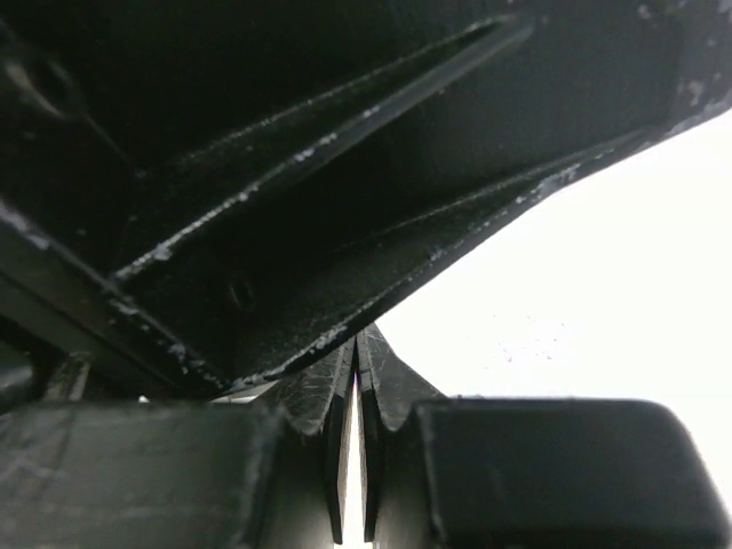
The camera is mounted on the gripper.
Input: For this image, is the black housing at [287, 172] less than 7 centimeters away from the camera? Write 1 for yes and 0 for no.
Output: 1
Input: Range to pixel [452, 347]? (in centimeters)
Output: Approx. 25.5 centimeters.
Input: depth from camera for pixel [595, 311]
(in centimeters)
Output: Approx. 22.9 centimeters.
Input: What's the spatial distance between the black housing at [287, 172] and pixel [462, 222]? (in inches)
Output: Approx. 1.0 inches.
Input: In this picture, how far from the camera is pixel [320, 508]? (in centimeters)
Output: Approx. 6.5 centimeters.
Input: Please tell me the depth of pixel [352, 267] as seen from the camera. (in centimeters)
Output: Approx. 6.1 centimeters.
